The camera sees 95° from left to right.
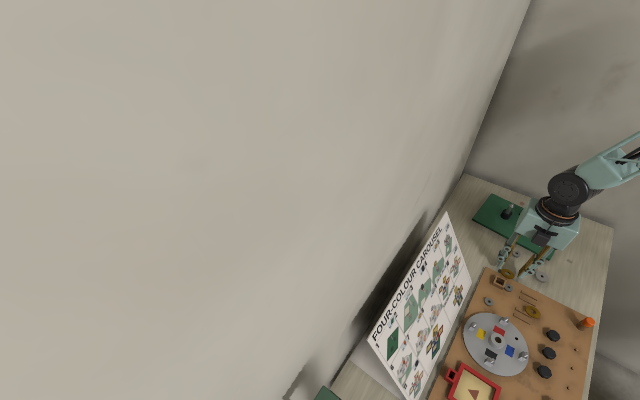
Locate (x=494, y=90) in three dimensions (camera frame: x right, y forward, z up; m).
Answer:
(0.602, 1.015, 0.378)

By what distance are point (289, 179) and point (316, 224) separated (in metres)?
0.088

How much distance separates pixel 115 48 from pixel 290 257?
0.716 feet

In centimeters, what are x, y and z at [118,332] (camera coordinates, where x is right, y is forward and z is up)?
(-10.9, 15.9, -7.1)

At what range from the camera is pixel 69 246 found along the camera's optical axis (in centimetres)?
12.0

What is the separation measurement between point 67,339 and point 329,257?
0.275 m

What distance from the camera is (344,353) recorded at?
80.1 cm

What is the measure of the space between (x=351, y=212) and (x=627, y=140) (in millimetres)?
602

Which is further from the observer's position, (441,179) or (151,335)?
(441,179)

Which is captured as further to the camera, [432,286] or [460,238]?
[460,238]

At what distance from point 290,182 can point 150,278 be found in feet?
0.376

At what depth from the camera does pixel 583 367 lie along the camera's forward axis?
770 mm

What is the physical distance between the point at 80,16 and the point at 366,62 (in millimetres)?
201

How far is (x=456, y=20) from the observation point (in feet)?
1.273

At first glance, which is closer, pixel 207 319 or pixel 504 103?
pixel 207 319

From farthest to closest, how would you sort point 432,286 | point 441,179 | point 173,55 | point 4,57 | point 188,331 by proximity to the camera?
point 441,179 > point 432,286 > point 188,331 > point 173,55 > point 4,57

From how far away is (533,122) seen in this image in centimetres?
101.1

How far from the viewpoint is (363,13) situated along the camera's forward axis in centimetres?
21.6

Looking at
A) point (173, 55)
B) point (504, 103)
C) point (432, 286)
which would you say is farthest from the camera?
point (504, 103)

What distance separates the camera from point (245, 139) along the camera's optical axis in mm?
174

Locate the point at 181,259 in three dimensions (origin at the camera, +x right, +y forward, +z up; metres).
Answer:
(-0.082, 0.173, -0.035)

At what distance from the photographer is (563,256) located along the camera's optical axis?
99.0 centimetres

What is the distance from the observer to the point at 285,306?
12.99 inches
